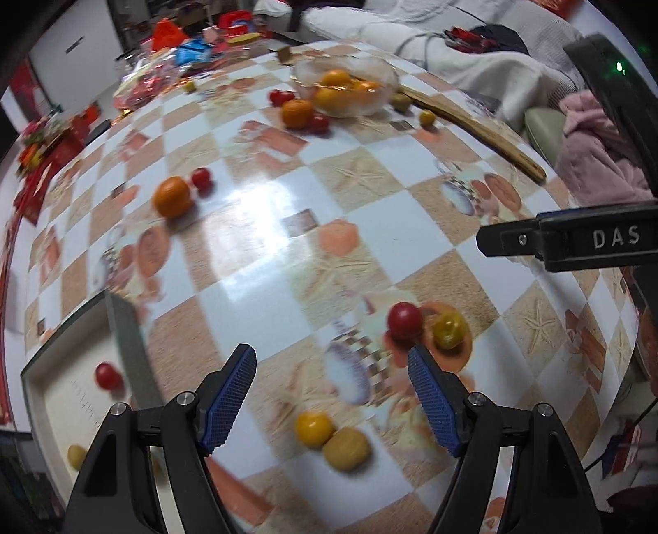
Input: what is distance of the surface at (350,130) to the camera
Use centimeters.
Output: 23.3 centimeters
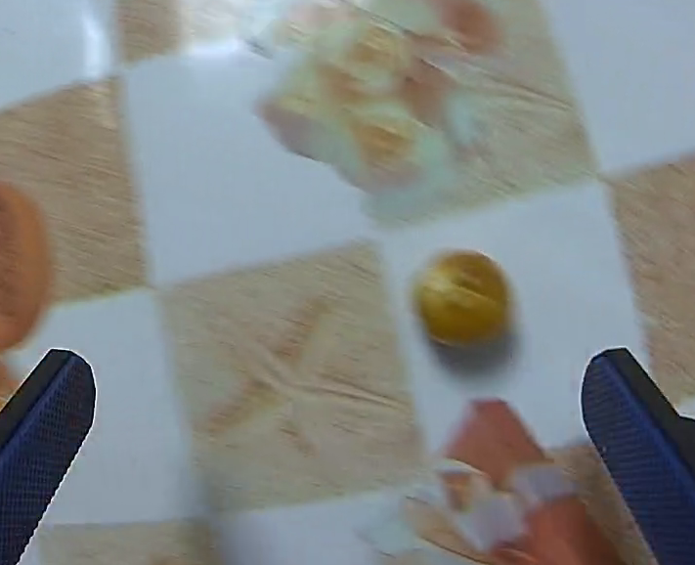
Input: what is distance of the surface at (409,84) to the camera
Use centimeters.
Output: 15.5 centimeters
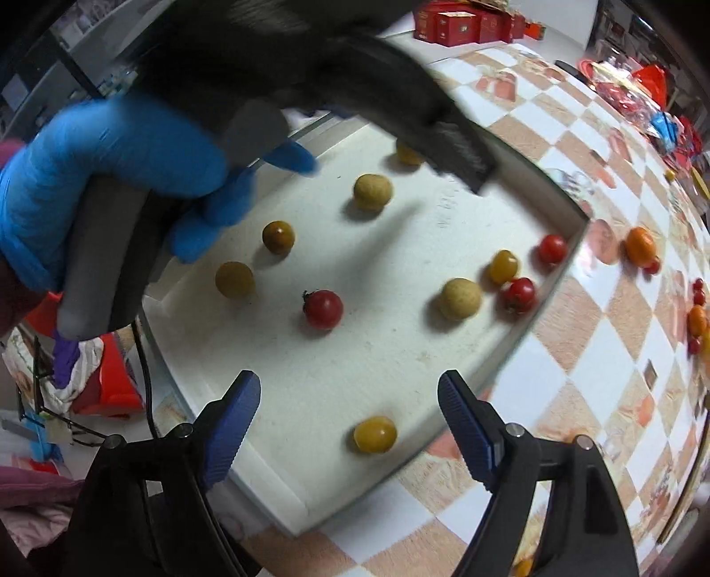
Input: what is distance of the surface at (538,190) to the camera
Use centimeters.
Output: 16.1 centimeters
